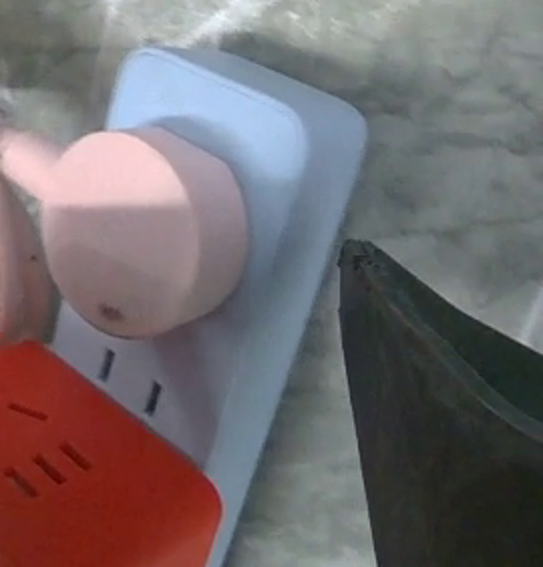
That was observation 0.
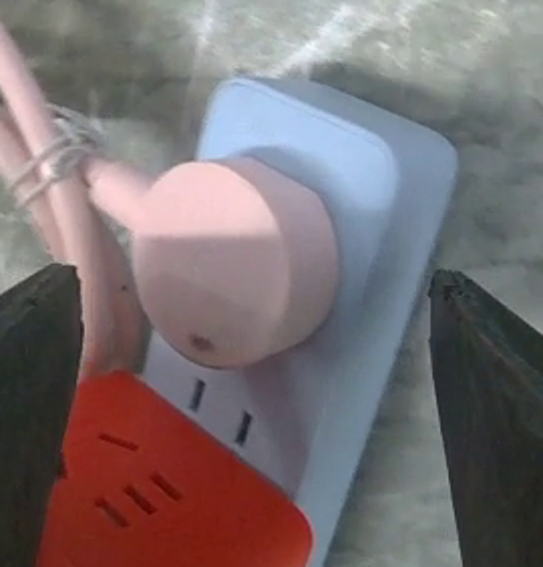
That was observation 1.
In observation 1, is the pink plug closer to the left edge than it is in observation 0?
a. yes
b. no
b. no
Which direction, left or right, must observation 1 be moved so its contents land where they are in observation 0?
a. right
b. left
b. left
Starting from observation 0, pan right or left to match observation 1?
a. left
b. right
a. left
